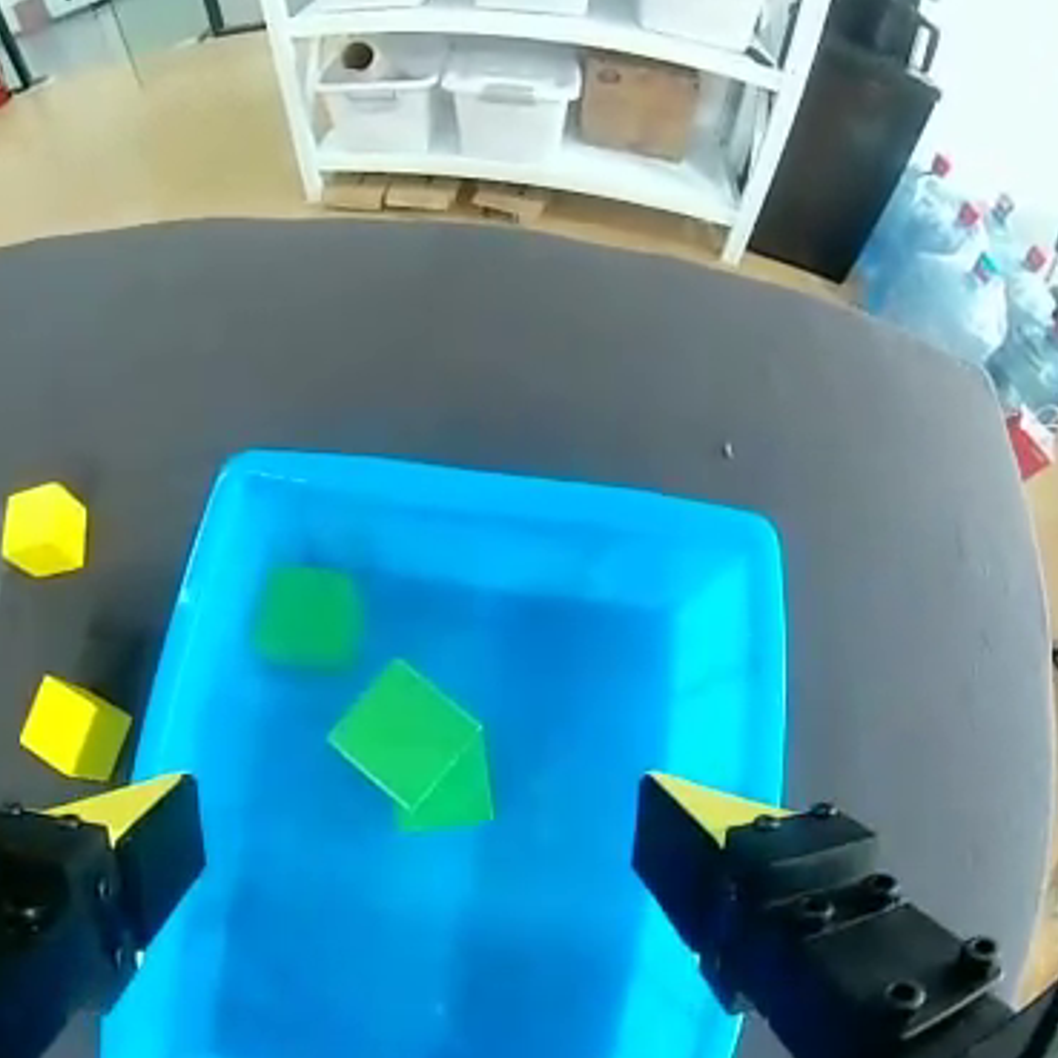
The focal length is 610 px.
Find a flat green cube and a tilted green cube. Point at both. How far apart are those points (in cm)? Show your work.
Flat green cube: at (311, 615), depth: about 20.7 cm
Tilted green cube: at (414, 735), depth: about 14.9 cm
Gap across the image: about 4.7 cm
Depth gap = 20.7 - 14.9 = 5.8 cm
Total distance = sqrt(gap across the image^2 + depth gap^2) = sqrt(4.7^2 + 5.8^2) = 7.5 cm
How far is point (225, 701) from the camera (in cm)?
18.7
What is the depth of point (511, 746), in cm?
20.5
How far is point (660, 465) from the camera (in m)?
0.247
